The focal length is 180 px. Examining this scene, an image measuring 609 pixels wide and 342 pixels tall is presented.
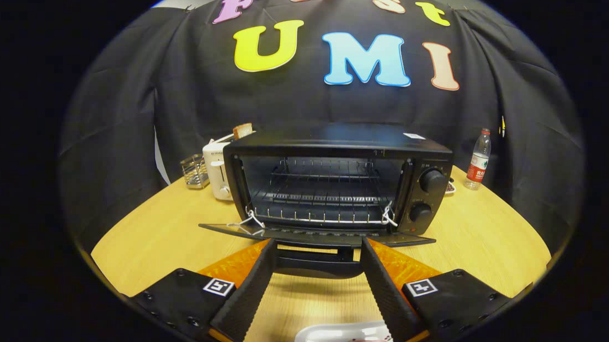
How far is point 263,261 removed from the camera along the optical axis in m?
0.11

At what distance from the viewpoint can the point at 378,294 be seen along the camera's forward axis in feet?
0.25

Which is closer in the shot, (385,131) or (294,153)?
(294,153)

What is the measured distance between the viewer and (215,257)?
251 mm

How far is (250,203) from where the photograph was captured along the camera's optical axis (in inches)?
11.42

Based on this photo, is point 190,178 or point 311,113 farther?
point 311,113

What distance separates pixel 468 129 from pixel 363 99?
543 mm

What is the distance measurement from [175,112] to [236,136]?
58.2 cm

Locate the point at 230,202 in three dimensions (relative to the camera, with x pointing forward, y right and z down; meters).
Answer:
(0.418, -0.185, 0.090)

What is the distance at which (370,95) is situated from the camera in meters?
0.62

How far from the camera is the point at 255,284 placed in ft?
0.28

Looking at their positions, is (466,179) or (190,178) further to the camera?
(190,178)

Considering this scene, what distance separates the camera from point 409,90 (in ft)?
1.91

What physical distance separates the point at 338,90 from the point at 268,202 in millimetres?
557

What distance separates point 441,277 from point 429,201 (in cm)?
20.3

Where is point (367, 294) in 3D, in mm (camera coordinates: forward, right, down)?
(173, 77, 188)

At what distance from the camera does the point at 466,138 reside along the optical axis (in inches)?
22.89

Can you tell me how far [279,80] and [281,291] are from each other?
76.0cm

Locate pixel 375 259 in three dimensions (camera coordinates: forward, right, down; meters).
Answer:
(0.100, 0.046, 0.068)

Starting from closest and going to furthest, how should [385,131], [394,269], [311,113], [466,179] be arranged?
1. [394,269]
2. [385,131]
3. [466,179]
4. [311,113]

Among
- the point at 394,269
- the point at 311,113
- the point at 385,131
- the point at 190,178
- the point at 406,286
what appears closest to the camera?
the point at 406,286

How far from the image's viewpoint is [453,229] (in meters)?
0.25

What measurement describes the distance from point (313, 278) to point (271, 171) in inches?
10.15
